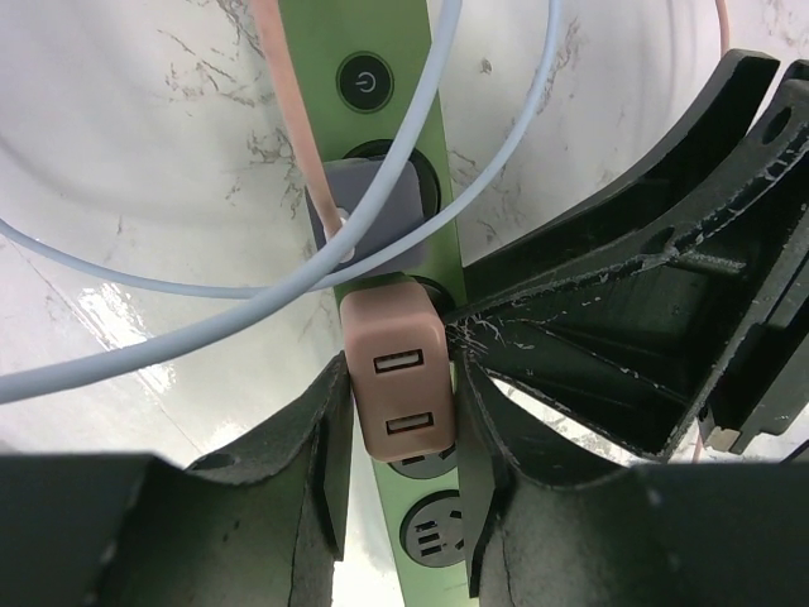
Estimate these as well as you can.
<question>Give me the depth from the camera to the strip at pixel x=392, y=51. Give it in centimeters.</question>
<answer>15cm.</answer>
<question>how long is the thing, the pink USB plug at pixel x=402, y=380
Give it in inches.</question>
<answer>2in.</answer>
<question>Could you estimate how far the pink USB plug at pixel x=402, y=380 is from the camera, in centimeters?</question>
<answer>13cm.</answer>
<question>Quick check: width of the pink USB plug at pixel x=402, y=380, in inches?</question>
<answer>1in.</answer>
